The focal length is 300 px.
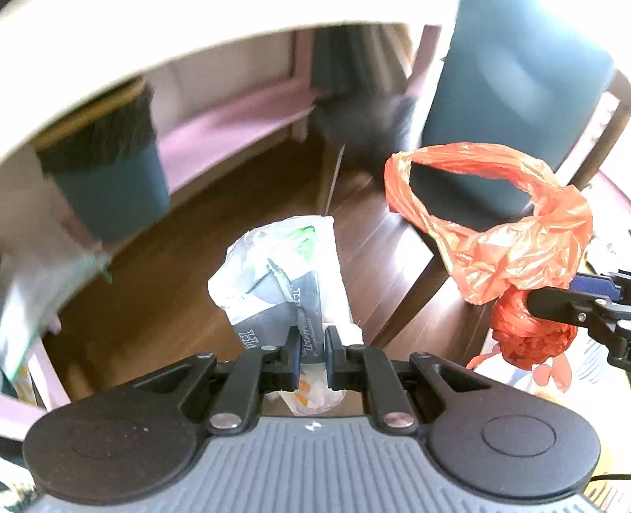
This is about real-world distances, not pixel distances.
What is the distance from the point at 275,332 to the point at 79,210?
57.0 centimetres

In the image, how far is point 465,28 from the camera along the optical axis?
0.232m

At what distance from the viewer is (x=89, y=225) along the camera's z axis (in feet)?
1.599

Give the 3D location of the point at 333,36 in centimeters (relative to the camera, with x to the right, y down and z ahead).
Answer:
(6.6, -75.5, 78.3)

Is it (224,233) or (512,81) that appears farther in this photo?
(224,233)

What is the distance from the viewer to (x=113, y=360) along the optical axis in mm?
610

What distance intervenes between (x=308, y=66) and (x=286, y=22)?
927mm

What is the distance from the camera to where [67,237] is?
1.565 ft

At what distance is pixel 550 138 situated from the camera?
24.8 cm

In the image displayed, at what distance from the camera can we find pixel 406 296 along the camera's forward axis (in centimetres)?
49.8

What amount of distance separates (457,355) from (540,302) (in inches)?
23.28

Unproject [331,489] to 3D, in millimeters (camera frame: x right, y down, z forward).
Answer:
(3, 39, 39)

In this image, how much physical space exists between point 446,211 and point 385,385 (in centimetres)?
34.4

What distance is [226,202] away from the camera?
93.1 cm

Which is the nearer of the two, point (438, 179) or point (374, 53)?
point (438, 179)

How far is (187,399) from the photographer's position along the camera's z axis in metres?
0.065

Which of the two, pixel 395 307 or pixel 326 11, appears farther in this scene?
pixel 395 307

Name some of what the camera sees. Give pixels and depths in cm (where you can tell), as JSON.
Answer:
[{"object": "red bag", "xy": [509, 245]}, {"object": "white desk", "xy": [158, 51]}, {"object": "crumpled clear plastic wrapper", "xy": [282, 272]}, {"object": "black liner", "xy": [105, 137], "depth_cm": 35.5}]
